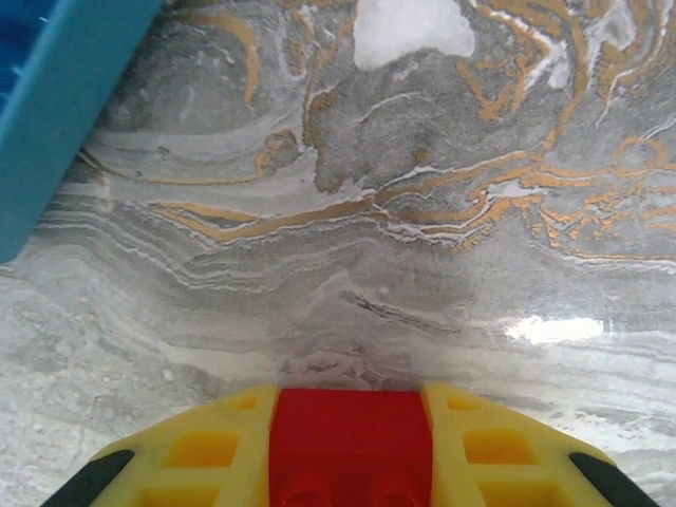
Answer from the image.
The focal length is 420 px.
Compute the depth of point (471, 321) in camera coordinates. Its depth is about 8.9 centimeters.
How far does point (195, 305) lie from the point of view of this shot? Close to 8.9 centimeters.
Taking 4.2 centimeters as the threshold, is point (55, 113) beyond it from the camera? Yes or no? yes
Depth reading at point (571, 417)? Maybe 9.5 centimeters.
